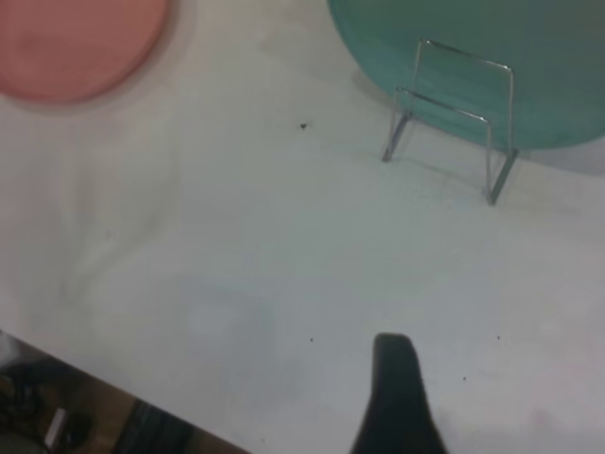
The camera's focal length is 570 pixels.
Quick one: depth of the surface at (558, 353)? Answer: It's 377 millimetres away.
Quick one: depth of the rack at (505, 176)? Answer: It's 423 millimetres away.
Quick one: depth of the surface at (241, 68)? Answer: It's 503 millimetres away.
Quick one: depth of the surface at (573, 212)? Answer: It's 405 millimetres away.
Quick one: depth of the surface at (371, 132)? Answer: It's 458 millimetres away.
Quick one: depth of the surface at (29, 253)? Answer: It's 483 millimetres away.
